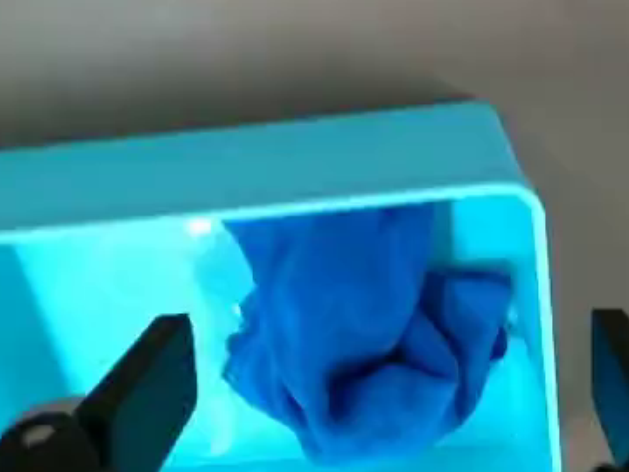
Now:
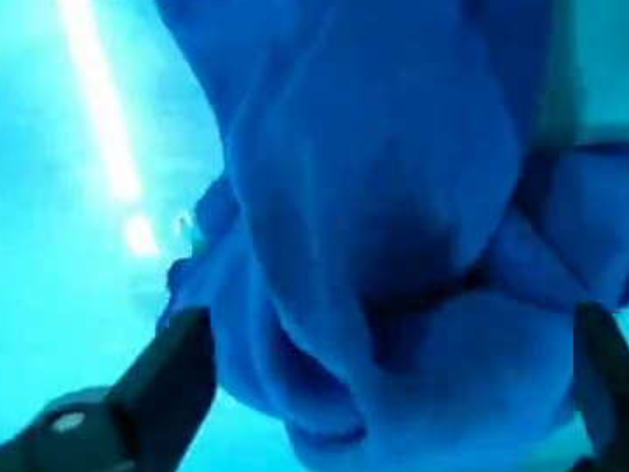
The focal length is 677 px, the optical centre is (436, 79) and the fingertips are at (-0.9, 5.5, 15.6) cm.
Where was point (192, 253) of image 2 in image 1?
[241, 331]
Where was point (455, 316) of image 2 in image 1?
[380, 379]
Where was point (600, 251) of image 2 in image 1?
[474, 332]
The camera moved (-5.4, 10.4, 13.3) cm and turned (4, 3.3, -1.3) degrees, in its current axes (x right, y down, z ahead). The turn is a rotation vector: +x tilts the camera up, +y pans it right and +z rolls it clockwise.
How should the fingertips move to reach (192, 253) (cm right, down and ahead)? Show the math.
In image 1: (241, 331)
Lens distortion: small
With the camera's turn undone = (241, 331) rotated by (-4, -3.3, 1.3) degrees = (185, 387)
Disparity in y = 387 - 253 = 134 px
Pixels from centre = 387 - 79 = 308 px
Depth = (focal length * move down - pixels from centre * move ahead) / disparity = (677 * 10.4 - 308 * 13.3) / 134 = (7040.8 - 4096.4) / 134 = 2944.4 / 134 = 22.0 cm
Right of the camera = (x - centre x) * depth / focal length = (192 - 436) * 22.0 / 677 = -7.9 cm
Down from the camera = (y - centre y) * depth / focal length = (253 - 79) * 22.0 / 677 = 5.7 cm
From the fingertips = (right, down, depth) - fingertips = (-7.9, 5.7, 22.0) - (-0.9, 5.5, 15.6) = (-7.0, 0.2, 6.4) cm
Between the fingers? no
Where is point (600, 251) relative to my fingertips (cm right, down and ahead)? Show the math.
In image 1: (474, 332)
Lens distortion: small
With the camera's turn undone = (474, 332) rotated by (-4, -3.3, 1.3) degrees = (429, 387)
Disparity in x = 429 - 600 = -171 px
Pixels from centre = 429 - 436 = -7 px
Depth = (focal length * move right - pixels from centre * move ahead) / disparity = (677 * (-5.4) - (-7) * 13.3) / (-171) = (-3655.8 - (-93.1)) / (-171) = -3562.7 / (-171) = 20.8 cm
Right of the camera = (x - centre x) * depth / focal length = (600 - 436) * 20.8 / 677 = 5.0 cm
Down from the camera = (y - centre y) * depth / focal length = (251 - 79) * 20.8 / 677 = 5.3 cm
From the fingertips = (right, down, depth) - fingertips = (5.0, 5.3, 20.8) - (-0.9, 5.5, 15.6) = (5.9, -0.2, 5.2) cm
Between the fingers? no
